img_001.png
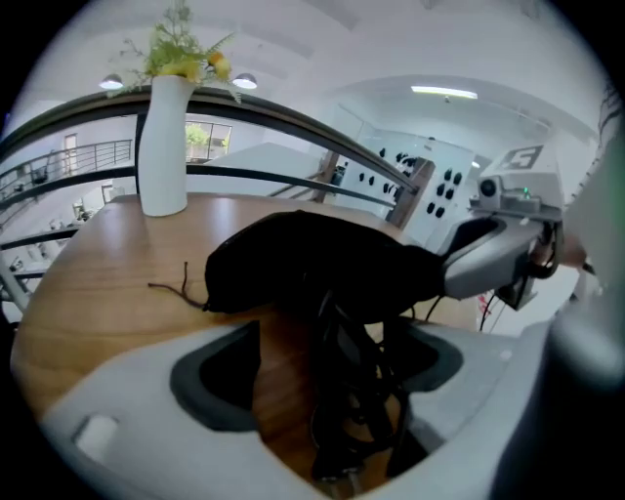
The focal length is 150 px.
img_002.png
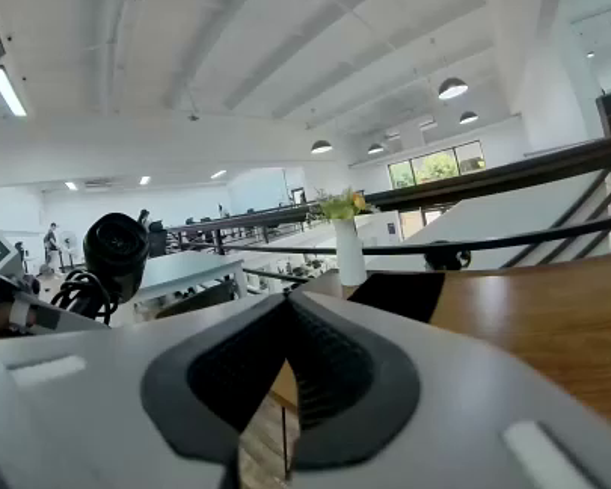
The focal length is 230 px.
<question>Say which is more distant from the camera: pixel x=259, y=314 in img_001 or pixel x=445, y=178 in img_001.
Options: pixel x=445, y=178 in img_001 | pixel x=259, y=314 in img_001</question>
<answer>pixel x=445, y=178 in img_001</answer>
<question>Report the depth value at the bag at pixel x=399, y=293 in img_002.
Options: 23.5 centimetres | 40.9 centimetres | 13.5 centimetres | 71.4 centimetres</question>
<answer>71.4 centimetres</answer>
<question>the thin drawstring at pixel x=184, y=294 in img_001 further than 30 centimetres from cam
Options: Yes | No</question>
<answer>No</answer>
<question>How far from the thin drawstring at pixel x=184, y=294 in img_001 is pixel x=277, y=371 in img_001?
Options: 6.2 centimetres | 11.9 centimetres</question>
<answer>11.9 centimetres</answer>
